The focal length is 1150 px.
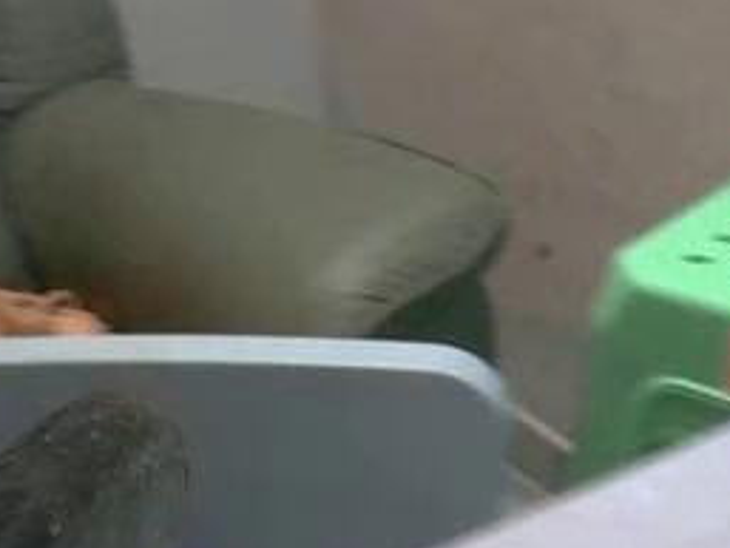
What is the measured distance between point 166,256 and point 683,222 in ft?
1.278

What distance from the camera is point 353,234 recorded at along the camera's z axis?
832 millimetres

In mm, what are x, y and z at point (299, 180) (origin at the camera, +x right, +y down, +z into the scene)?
(-49, -70, 895)

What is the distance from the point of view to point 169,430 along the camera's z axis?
0.322ft

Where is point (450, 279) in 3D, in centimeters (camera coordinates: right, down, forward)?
(6.1, 0.5, 82.1)

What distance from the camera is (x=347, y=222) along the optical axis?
0.843 metres

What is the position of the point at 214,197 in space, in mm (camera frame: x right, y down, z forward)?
(-114, -57, 905)

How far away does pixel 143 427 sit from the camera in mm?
93

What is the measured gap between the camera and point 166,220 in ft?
3.001

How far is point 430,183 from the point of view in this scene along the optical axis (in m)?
0.864

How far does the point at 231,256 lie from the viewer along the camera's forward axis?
0.858 m

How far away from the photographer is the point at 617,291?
69.3cm

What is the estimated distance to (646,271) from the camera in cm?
68.8
